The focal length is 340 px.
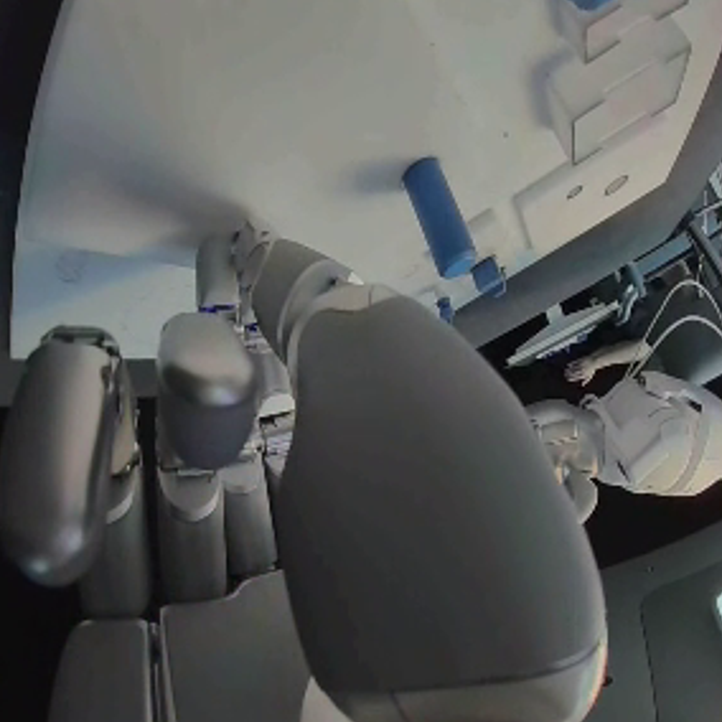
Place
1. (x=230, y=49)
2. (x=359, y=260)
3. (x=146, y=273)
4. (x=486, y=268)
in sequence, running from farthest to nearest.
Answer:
(x=486, y=268) → (x=359, y=260) → (x=146, y=273) → (x=230, y=49)

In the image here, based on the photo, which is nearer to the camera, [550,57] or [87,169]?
[87,169]

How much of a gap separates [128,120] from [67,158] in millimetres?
22

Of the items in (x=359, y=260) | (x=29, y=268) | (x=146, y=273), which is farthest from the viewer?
(x=359, y=260)

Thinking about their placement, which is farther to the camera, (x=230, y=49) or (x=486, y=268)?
(x=486, y=268)

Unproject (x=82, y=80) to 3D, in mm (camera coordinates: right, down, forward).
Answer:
(-68, -57, 56)

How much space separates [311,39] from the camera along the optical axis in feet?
0.255

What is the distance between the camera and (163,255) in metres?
0.124

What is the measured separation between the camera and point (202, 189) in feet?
0.353

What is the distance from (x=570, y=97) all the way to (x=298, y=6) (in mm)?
113

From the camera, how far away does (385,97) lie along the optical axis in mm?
105

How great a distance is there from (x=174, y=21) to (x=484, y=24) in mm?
93

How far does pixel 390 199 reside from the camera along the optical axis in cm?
15.8

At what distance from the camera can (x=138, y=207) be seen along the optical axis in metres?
0.099

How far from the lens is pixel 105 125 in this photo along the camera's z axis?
0.069 meters

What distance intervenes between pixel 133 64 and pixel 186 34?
0.015 m

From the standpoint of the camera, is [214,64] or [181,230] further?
[181,230]

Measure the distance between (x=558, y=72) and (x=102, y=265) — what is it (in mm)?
206

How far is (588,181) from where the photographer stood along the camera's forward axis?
196 mm

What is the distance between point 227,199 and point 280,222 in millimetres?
29

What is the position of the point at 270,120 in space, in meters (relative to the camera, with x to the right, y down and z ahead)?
(-0.028, -0.061, 0.096)

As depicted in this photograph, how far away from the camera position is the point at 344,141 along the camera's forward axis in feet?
0.379

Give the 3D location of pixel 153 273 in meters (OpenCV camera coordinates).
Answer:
(-0.095, -0.033, 0.137)
